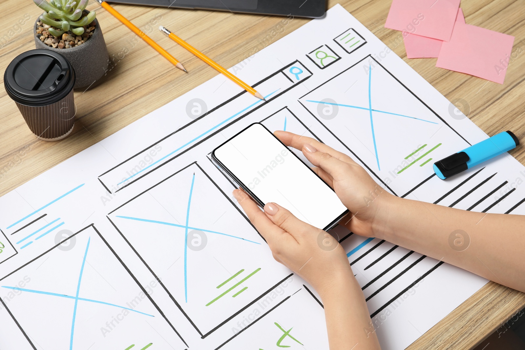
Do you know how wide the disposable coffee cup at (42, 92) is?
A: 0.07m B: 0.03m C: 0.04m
A: 0.07m
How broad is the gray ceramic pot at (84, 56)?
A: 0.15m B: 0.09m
B: 0.09m
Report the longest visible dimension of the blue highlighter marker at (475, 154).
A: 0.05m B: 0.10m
B: 0.10m
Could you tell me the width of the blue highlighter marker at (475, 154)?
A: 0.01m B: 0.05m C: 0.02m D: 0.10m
C: 0.02m
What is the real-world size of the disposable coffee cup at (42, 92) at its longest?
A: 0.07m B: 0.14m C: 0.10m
C: 0.10m
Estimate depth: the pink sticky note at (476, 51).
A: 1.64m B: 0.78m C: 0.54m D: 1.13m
B: 0.78m
